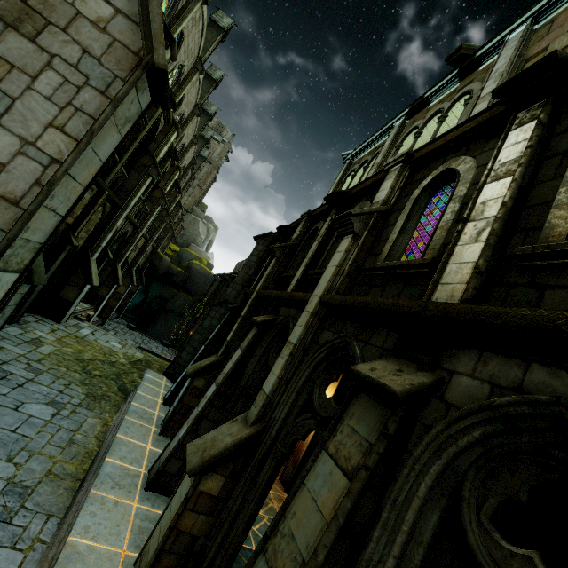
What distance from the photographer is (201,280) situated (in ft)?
128

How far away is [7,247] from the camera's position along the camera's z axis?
394 cm

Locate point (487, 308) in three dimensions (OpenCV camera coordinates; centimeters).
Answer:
(173, 21, 241)

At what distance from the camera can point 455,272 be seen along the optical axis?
3.24 meters

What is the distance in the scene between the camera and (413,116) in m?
10.9

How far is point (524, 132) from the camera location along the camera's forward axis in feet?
11.5

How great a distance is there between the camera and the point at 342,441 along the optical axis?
2.83m

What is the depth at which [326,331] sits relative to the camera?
16.2 feet

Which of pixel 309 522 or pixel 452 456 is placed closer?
pixel 452 456

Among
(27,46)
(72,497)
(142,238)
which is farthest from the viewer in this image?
(142,238)

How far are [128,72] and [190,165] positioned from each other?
126ft

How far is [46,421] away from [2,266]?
5.33m

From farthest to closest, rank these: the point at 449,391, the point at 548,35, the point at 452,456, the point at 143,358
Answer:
the point at 143,358
the point at 548,35
the point at 449,391
the point at 452,456

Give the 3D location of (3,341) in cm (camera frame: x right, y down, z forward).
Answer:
(-971, 198, 982)

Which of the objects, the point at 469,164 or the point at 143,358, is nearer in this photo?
the point at 469,164

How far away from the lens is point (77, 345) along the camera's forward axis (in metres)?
12.9

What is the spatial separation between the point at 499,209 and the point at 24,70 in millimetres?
6612

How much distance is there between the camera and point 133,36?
14.9ft

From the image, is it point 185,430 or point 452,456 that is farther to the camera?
point 185,430

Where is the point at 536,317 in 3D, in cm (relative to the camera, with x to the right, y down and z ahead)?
(183, 24, 206)

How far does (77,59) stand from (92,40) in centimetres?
39

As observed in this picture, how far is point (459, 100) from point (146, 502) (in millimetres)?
13369

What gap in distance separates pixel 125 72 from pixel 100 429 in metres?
8.79
